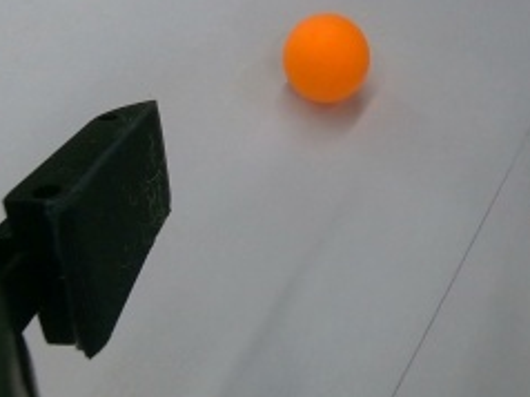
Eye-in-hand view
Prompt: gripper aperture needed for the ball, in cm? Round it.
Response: About 4cm.

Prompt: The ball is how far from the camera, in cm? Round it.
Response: About 21cm.

